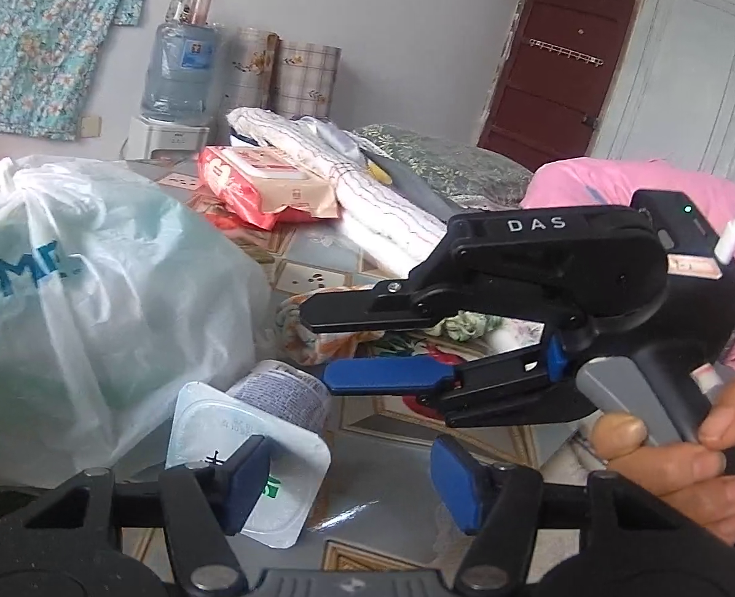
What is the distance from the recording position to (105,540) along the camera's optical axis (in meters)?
0.061

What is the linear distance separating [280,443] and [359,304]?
65 millimetres

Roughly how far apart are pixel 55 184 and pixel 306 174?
372mm

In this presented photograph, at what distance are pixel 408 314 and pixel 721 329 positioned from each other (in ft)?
0.476

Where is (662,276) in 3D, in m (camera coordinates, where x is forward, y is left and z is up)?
(0.155, -0.116, 0.011)

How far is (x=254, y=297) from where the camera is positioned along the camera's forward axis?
0.720 ft

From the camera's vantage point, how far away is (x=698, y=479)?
0.410ft

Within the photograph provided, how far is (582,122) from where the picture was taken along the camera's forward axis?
238.3 cm

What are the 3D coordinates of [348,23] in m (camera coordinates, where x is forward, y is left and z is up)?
(1.914, 0.077, 1.309)

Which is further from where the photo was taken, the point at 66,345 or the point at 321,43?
the point at 321,43

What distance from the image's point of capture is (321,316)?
7.11 inches

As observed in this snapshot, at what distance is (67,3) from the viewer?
1.177m

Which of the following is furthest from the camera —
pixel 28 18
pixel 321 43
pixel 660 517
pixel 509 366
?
pixel 321 43

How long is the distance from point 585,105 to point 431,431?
2.740 metres

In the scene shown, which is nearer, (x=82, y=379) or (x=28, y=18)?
(x=82, y=379)

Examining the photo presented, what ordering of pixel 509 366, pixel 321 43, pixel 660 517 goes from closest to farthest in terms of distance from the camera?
pixel 660 517 → pixel 509 366 → pixel 321 43

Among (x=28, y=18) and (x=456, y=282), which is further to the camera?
(x=28, y=18)

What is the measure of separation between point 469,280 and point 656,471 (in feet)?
0.334

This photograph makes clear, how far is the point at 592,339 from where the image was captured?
0.174 m

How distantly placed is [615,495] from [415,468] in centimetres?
16.1

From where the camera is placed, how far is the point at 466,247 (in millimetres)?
155

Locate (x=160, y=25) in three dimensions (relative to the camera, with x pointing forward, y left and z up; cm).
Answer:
(138.7, 75.9, 104.5)

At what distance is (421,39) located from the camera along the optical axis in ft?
7.216
